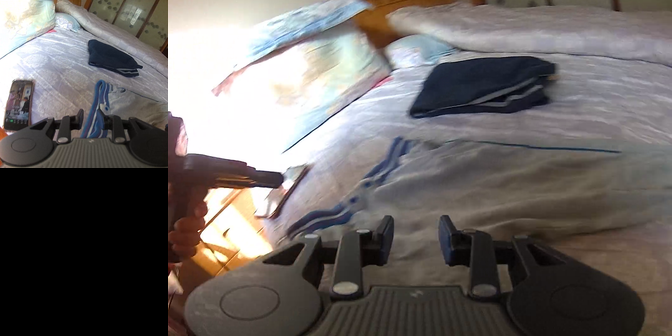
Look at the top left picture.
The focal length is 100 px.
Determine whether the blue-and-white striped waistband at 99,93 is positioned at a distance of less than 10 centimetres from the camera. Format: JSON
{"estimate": false}
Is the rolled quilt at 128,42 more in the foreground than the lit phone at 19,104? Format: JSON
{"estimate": false}
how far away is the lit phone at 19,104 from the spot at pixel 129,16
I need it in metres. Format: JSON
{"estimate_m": 2.378}
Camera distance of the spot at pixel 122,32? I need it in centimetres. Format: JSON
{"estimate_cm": 113.6}
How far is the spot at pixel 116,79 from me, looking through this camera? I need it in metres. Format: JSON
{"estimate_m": 0.444}
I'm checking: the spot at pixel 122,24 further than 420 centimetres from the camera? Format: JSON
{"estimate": false}
